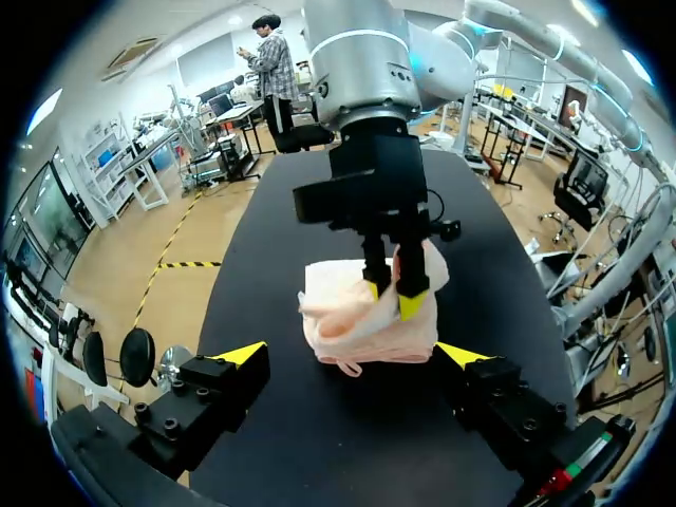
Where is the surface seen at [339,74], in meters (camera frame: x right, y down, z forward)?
(-0.005, -0.147, 0.130)

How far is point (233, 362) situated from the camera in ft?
0.252

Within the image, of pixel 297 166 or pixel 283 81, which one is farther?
pixel 283 81

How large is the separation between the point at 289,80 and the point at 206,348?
6.432 feet

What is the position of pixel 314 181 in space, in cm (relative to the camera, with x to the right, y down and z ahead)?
(-8.7, -21.7, 57.4)

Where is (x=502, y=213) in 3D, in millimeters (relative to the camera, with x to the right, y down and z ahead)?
(410, -125, 477)

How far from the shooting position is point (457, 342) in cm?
29.9

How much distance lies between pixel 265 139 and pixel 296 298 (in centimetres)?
302.0

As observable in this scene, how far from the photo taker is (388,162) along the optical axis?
0.489 ft

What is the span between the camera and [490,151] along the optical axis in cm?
205.6

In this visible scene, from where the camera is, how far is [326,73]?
0.135 metres

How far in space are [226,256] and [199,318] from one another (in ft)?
3.208

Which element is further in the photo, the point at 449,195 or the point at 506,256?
the point at 449,195

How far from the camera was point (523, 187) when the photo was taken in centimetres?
179.4

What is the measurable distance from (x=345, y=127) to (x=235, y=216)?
173.4cm

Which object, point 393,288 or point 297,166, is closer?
point 393,288

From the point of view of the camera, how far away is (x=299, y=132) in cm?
165.8

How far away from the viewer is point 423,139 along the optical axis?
2.127 meters

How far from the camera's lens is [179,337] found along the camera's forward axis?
1.010 m

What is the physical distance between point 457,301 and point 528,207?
6.851 ft

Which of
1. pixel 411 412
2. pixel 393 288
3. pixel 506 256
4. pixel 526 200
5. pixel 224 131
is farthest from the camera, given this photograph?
pixel 224 131

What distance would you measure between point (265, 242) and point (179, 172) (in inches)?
109.72

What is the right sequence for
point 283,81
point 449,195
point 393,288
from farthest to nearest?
point 283,81 > point 449,195 > point 393,288
